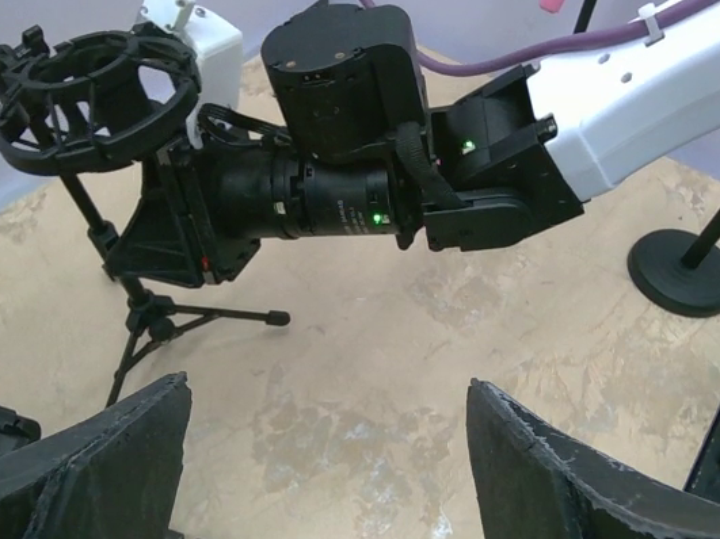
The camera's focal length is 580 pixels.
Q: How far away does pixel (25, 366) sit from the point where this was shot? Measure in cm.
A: 51.4 centimeters
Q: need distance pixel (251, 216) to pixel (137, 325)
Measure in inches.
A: 9.0 inches
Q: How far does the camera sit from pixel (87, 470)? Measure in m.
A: 0.088 meters
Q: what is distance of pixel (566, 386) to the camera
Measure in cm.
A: 52.4 centimeters
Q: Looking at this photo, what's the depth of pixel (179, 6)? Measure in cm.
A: 30.9 centimeters
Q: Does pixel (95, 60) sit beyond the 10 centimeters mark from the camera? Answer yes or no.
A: Yes
